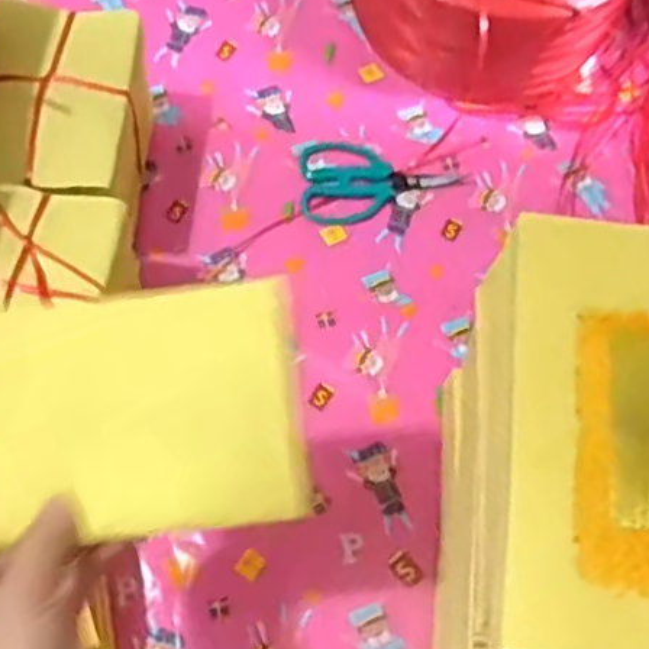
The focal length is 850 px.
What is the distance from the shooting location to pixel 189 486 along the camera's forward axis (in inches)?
15.95

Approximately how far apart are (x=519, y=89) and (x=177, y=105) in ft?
1.061

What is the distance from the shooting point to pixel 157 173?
78.9cm

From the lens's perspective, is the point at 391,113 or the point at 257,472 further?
the point at 391,113

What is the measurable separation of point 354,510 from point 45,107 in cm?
39.3

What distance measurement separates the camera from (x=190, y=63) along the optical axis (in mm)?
847

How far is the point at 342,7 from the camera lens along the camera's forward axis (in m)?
0.883

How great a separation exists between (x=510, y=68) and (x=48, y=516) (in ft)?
2.000

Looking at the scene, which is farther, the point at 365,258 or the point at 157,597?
the point at 365,258

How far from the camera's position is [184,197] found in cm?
78.2

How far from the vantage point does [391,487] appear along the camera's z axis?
0.682 m

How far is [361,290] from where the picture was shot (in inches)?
29.64

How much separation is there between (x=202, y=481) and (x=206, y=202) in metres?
0.424

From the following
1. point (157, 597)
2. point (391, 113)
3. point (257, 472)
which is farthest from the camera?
point (391, 113)

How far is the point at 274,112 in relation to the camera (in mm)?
827

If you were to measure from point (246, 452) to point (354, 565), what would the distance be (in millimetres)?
289

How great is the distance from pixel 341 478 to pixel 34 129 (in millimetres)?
359

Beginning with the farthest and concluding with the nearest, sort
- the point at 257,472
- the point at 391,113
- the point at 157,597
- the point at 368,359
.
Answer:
1. the point at 391,113
2. the point at 368,359
3. the point at 157,597
4. the point at 257,472

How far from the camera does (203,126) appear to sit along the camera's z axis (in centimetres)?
81.3

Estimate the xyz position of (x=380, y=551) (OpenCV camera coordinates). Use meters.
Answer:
(0.044, 0.178, 0.657)

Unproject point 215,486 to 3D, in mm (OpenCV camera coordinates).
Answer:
(-53, 78, 403)

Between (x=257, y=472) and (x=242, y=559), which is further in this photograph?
(x=242, y=559)

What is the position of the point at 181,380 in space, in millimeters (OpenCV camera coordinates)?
(-70, 27, 411)
